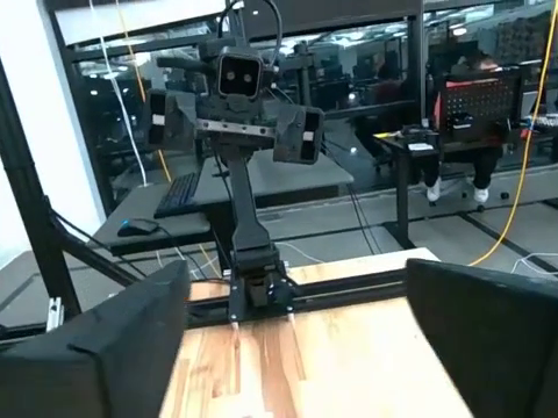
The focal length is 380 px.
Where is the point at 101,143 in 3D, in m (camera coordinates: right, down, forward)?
(-1.623, -0.600, 3.374)

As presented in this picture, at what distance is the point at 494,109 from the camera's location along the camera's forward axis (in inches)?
85.31

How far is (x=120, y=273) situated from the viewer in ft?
2.186

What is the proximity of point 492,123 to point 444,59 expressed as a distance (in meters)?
1.577

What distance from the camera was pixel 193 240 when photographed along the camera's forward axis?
1042mm

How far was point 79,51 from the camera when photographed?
3113mm

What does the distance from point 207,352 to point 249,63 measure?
18.73 inches

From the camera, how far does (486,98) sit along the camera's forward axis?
2.135 m

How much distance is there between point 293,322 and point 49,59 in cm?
322.8

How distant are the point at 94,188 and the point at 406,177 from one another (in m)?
2.684

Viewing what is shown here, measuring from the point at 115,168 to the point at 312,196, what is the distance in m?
2.920

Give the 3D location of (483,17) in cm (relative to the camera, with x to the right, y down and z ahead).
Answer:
(179.6, -168.8, 336.8)

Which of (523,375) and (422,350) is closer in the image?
(523,375)

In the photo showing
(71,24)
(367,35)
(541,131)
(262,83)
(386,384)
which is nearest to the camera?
(262,83)

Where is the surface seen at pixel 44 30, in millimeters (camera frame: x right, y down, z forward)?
(-1863, -1418, 2897)

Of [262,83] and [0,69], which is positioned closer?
[262,83]

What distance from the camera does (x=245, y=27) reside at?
314.3 cm

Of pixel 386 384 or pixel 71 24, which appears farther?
pixel 71 24

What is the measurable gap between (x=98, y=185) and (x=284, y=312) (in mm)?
3213

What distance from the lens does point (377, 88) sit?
11.652 feet

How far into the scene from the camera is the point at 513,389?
3.03 inches

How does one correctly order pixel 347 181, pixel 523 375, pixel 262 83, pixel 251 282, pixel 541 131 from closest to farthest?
pixel 523 375 → pixel 262 83 → pixel 251 282 → pixel 347 181 → pixel 541 131

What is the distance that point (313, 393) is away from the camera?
53.5cm
